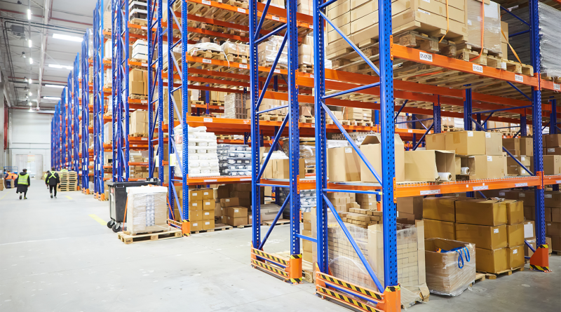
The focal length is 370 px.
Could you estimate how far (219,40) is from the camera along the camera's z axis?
10.9 metres

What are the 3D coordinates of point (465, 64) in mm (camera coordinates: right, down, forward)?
(2235, -1111, 4453)

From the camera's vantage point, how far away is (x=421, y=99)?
21.7ft

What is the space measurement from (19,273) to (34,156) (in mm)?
42191

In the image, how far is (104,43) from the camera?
16.1 m

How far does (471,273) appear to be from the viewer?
15.0 ft

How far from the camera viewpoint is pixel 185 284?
4852 mm

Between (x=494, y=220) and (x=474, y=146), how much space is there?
1076 mm

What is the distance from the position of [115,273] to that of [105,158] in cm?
1652

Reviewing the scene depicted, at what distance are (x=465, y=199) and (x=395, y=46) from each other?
294cm

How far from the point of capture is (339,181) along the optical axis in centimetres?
437

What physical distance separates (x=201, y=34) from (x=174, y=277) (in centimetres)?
761

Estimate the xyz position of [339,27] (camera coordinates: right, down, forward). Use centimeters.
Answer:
(73, -160, 459)

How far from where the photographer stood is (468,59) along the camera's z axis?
4.48 metres

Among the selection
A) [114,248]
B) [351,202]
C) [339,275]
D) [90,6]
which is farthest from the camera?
[90,6]

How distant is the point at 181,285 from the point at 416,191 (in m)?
3.17

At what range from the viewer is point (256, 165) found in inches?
226

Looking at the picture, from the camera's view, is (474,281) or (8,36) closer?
(474,281)

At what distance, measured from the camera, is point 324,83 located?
4.50 metres

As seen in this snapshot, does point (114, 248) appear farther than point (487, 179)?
Yes

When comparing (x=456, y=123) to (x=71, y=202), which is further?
(x=71, y=202)

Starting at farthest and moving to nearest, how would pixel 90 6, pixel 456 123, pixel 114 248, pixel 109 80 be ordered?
1. pixel 90 6
2. pixel 109 80
3. pixel 456 123
4. pixel 114 248

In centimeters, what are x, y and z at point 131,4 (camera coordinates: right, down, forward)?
(-520, -529, 1285)
